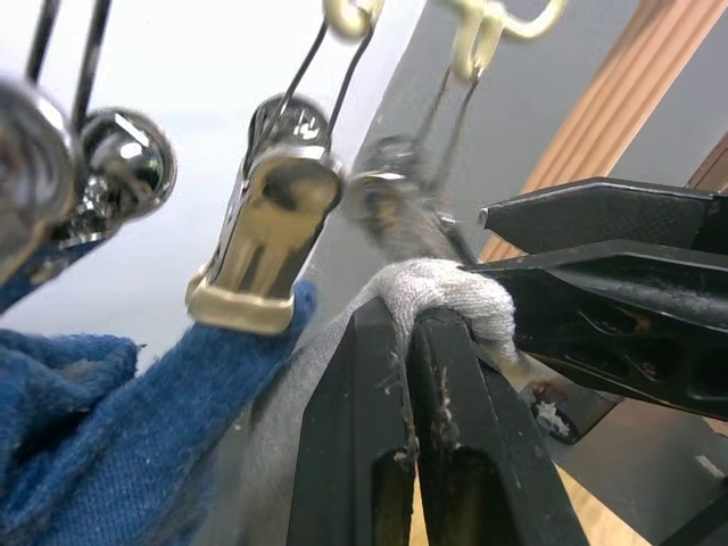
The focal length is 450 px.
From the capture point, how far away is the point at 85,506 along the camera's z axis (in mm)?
87

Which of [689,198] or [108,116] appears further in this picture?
[689,198]

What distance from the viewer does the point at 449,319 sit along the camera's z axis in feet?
0.264

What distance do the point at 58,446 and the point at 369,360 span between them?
0.064 m

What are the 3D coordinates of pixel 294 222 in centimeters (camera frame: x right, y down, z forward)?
(-1.2, -0.9, 7.9)

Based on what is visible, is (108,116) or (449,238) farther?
(449,238)

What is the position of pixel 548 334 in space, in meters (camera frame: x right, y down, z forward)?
(0.038, 0.013, 0.091)

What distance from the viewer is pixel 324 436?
6.3cm

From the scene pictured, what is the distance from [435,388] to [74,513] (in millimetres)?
74

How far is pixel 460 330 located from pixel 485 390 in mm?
13

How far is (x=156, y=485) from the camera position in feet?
0.298

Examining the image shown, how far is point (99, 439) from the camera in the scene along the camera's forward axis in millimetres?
88

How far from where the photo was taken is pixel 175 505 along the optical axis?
9.7 centimetres

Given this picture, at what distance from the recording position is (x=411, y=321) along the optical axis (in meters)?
0.083

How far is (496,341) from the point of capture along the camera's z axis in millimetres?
85

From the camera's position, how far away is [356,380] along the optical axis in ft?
0.222

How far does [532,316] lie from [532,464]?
0.038 m

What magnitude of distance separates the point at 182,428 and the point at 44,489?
0.081 ft

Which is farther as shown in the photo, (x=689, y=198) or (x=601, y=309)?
(x=689, y=198)

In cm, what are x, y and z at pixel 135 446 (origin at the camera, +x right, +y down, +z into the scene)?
(-4.5, 3.5, 9.0)

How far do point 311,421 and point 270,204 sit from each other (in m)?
0.036
